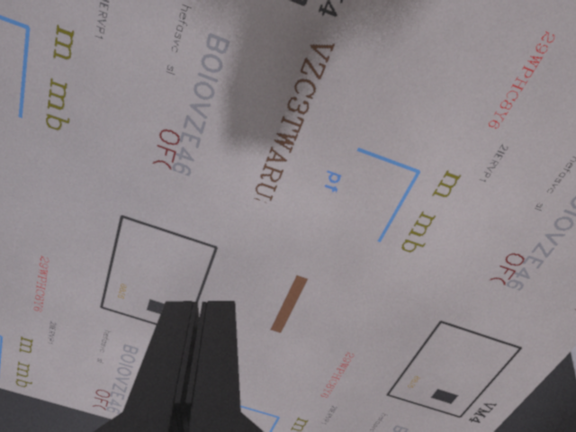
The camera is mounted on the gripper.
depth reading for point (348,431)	0.171 m.
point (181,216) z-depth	0.125 m.
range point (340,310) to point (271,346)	0.030 m.
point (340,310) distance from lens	0.143 m.
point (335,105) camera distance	0.112 m.
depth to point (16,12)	0.099 m.
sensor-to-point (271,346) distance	0.150 m.
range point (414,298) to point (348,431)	0.072 m.
